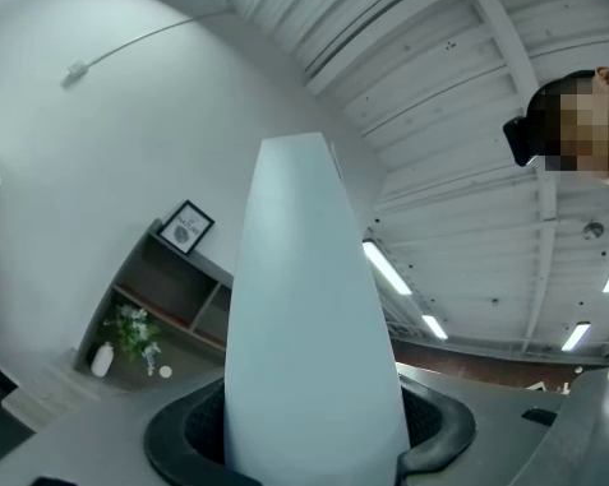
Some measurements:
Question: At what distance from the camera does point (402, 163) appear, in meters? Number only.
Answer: 1.654

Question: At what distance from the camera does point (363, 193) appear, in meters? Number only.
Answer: 1.476

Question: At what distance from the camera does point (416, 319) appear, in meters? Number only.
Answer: 3.979

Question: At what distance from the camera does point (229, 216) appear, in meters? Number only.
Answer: 0.869

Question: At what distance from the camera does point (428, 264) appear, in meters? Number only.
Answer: 2.489

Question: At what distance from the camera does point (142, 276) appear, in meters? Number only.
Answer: 0.613

